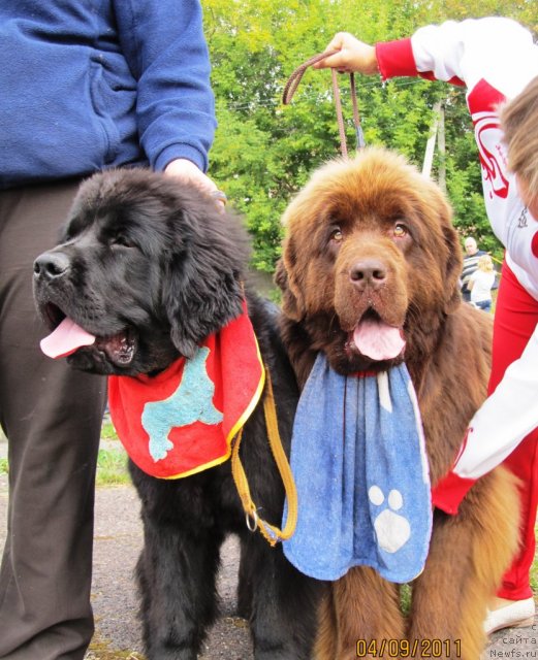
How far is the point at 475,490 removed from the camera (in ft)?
8.00

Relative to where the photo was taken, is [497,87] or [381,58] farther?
[381,58]

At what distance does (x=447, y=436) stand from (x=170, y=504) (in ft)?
3.22

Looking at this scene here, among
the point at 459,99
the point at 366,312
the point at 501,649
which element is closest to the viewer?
the point at 366,312

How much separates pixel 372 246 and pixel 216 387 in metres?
0.68

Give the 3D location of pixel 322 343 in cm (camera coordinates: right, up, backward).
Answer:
(19, -5, -240)

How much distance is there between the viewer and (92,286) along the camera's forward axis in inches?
82.5

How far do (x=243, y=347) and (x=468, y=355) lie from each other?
0.87 metres

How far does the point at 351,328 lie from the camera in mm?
2254

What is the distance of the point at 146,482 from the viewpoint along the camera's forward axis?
235 cm

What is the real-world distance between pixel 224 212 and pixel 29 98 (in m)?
0.72

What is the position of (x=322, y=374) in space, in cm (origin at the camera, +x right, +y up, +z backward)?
(18, -15, -238)

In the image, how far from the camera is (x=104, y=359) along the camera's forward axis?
216 cm

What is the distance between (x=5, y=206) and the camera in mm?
2266

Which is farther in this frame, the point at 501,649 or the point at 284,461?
the point at 501,649

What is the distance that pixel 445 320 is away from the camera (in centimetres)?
245

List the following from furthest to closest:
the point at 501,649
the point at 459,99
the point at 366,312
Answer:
the point at 459,99 → the point at 501,649 → the point at 366,312

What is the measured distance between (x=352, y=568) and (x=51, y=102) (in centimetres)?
184

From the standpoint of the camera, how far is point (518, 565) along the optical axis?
2.88 meters

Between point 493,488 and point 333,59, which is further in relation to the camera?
point 333,59

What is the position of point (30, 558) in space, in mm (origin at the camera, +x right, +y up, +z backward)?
(-796, -763, -2320)

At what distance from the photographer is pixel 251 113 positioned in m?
22.1

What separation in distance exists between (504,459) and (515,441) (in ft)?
0.98
